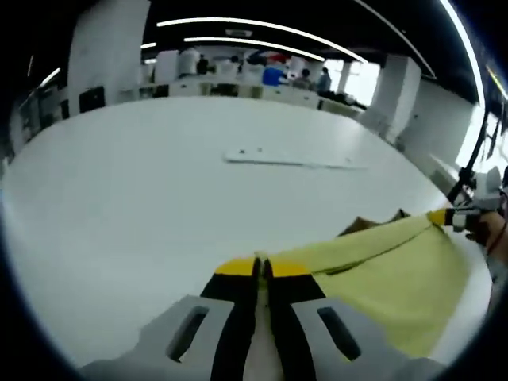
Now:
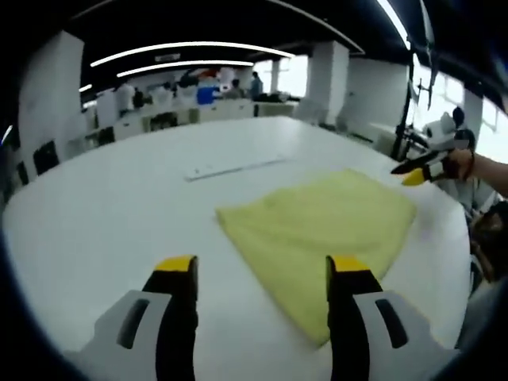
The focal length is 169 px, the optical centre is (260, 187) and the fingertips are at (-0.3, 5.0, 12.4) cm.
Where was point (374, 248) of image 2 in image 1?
[426, 328]
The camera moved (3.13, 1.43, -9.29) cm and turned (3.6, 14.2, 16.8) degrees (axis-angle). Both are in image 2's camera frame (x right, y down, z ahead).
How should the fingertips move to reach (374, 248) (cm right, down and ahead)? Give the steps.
Same point in image 1: (426, 328)
Lens distortion: too large to triangulate
Depth ≈ 19.5 cm
Right of the camera ≈ 16.8 cm
Down from the camera ≈ 8.9 cm
Offset = (right, down, depth) - fingertips = (16.8, 8.9, 19.5) - (-0.3, 5.0, 12.4) = (17.1, 3.9, 7.1) cm
Between the fingers? no
